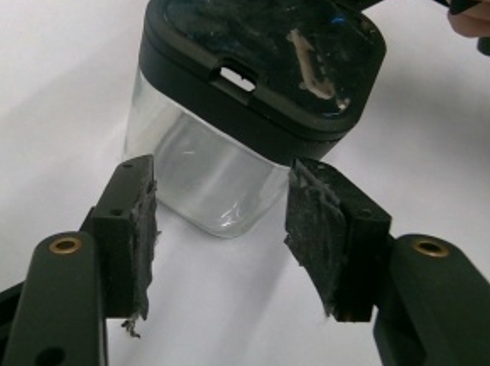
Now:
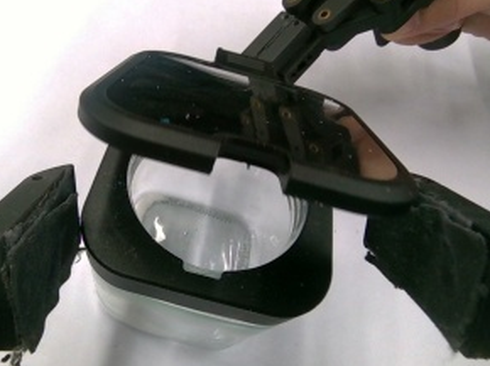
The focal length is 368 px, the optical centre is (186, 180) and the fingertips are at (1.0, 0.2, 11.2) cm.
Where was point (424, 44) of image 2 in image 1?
[485, 40]
